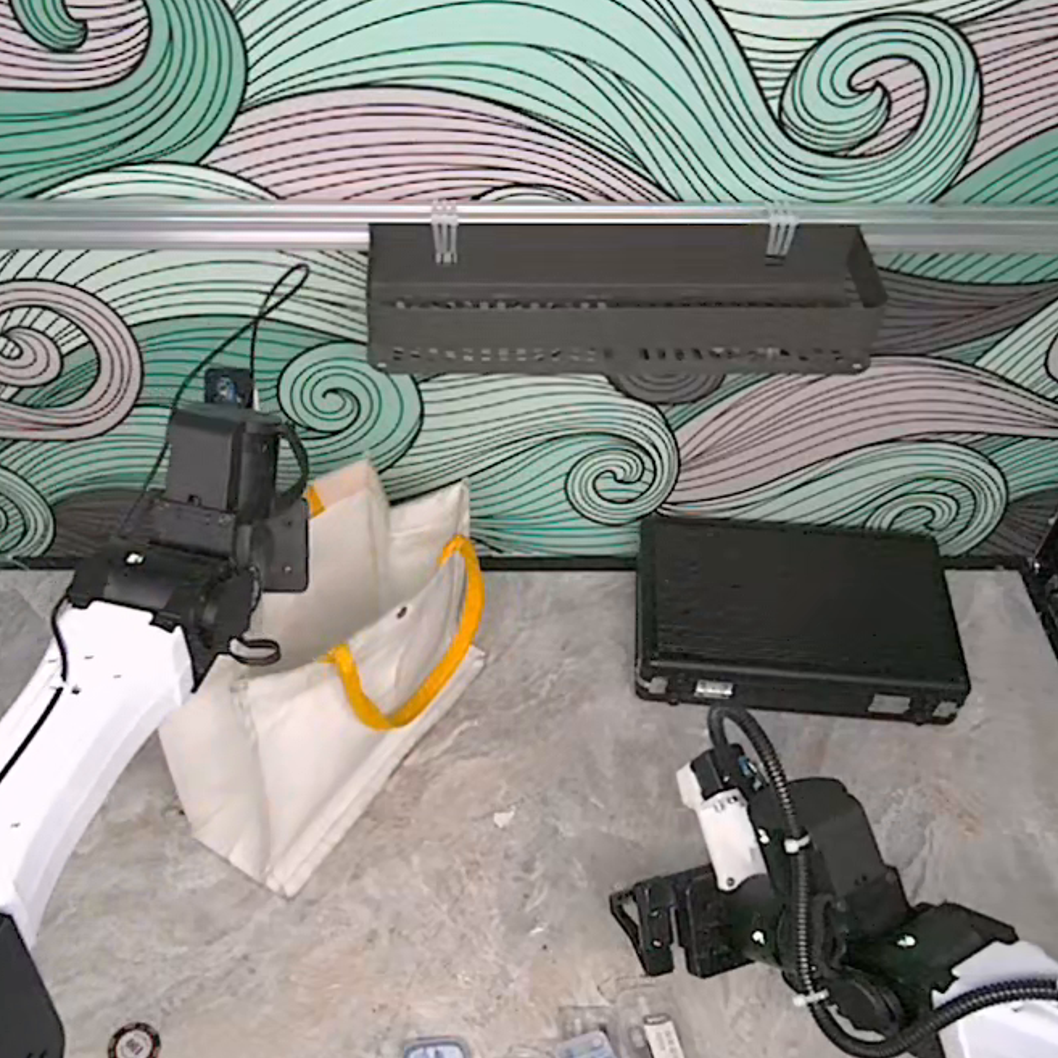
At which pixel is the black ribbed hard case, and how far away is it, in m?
(710, 591), 1.143 m
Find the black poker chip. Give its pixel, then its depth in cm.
(136, 1047), 90.1 cm
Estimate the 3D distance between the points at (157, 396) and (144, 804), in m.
0.39
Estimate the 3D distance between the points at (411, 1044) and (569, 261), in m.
0.64
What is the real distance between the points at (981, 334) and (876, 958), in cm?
69.1
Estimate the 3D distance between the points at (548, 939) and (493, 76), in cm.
67.9
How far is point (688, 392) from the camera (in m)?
1.13
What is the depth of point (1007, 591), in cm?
121.9
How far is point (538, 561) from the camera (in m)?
1.26
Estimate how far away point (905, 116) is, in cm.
92.1
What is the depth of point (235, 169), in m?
0.96
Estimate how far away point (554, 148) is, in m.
0.94
